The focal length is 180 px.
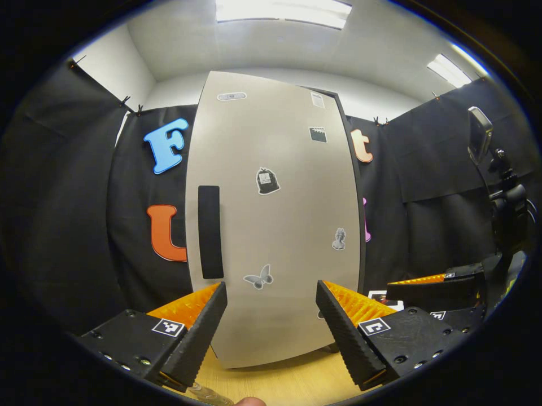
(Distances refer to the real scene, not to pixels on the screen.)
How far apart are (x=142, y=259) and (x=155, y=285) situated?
0.144 metres

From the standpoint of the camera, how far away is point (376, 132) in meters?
1.067

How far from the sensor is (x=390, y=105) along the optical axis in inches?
49.22

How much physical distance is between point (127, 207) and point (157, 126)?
0.511 m

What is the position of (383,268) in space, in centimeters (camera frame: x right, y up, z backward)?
(65.6, -43.7, -84.6)

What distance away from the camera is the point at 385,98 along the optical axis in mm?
1264

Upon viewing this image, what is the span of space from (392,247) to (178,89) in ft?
7.216

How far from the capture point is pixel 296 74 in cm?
131.8

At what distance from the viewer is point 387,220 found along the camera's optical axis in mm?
913

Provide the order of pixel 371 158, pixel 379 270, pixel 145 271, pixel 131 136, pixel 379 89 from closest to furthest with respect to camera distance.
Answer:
pixel 145 271 → pixel 131 136 → pixel 379 270 → pixel 371 158 → pixel 379 89

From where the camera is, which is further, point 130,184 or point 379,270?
point 379,270

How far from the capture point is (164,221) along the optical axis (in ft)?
2.189

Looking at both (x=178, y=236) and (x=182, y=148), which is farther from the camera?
(x=182, y=148)

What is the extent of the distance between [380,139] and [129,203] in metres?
1.578

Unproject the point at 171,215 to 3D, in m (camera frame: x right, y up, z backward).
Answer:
(-0.422, -0.059, -0.679)

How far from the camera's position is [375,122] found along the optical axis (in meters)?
1.106

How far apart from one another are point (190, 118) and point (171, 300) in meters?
1.037

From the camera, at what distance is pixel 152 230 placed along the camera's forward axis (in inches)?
25.48

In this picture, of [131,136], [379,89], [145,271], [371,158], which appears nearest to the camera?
[145,271]

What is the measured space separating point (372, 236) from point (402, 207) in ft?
0.966

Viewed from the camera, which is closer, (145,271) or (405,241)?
(145,271)

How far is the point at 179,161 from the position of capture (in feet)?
2.468

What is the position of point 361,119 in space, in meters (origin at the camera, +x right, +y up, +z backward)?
(0.655, 0.704, -1.074)
